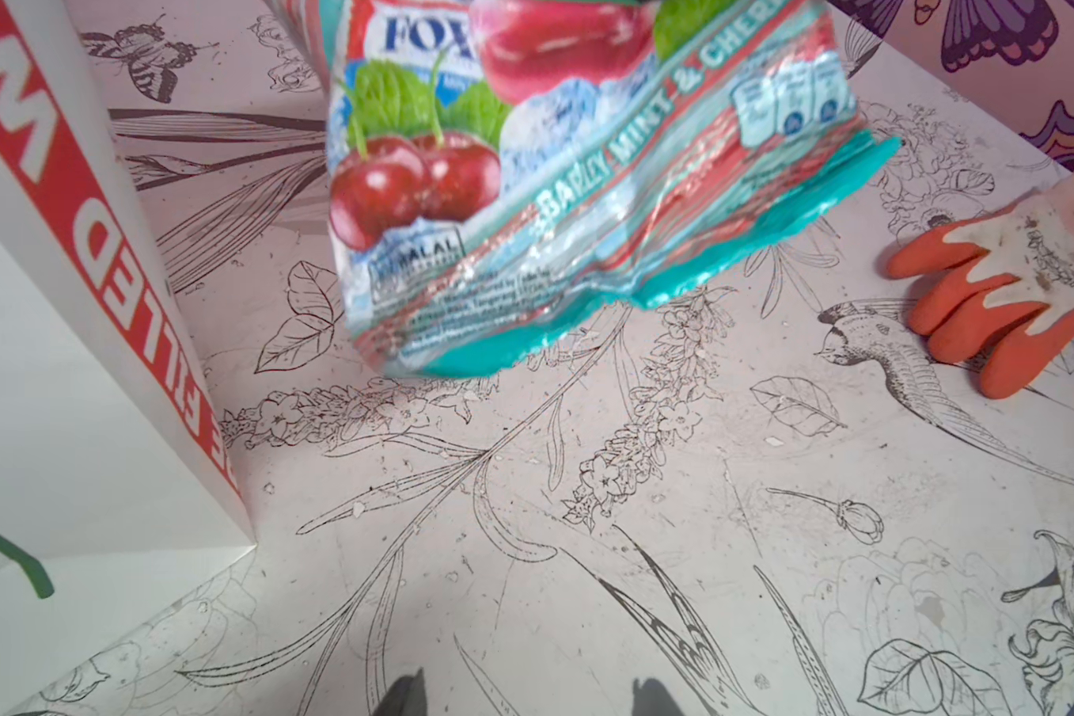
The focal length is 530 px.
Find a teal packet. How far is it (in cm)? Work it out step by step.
Pixel: (569, 153)
Opposite edges: (329, 166), (824, 4)
Size in the image = √((824 - 329)² + (166 - 4)²) = 521 px
True size ≈ 9.8 cm
Depth = focal length · true size / size in the image = 530 · 9.8 / 521 = 10.0 cm
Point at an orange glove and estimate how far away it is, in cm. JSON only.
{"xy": [1034, 262], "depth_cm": 33.1}
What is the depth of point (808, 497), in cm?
25.1
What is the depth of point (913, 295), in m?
0.332
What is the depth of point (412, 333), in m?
0.106
